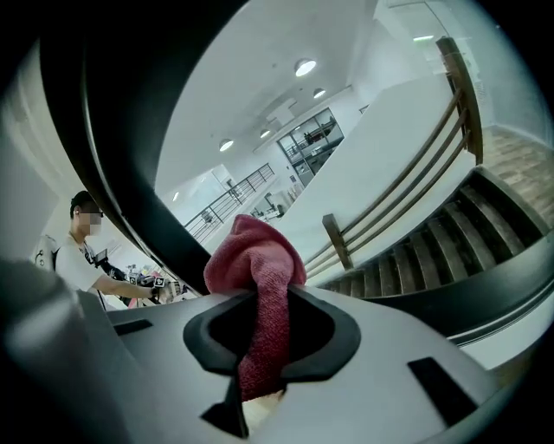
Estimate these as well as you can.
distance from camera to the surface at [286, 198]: 8.947m
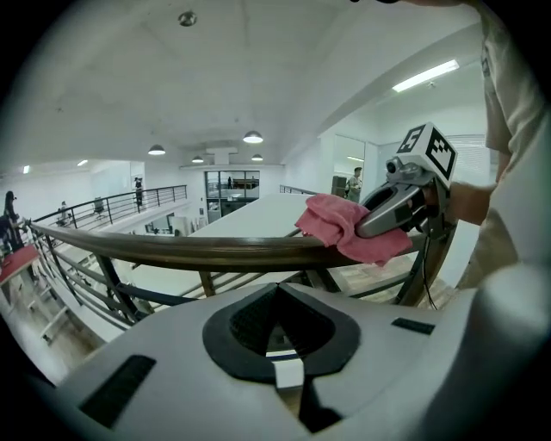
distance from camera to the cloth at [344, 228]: 0.142m
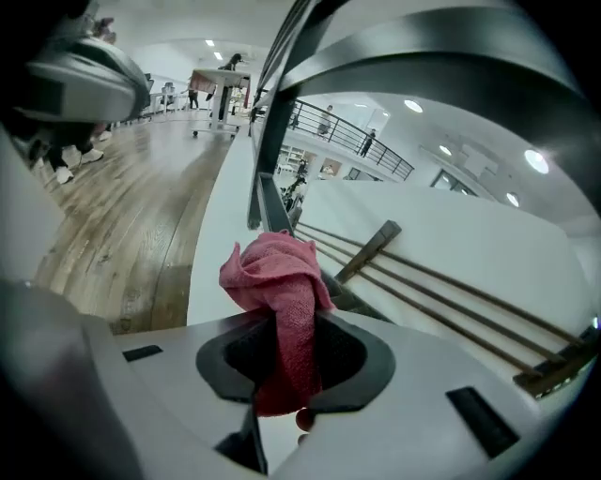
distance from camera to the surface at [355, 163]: 4.804m
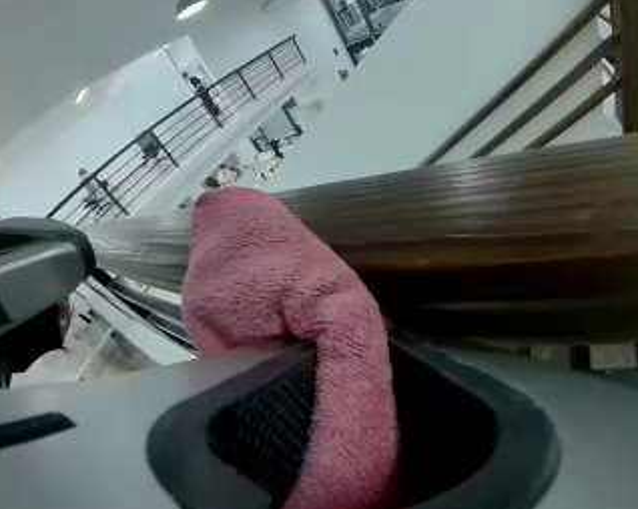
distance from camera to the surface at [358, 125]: 1.880m
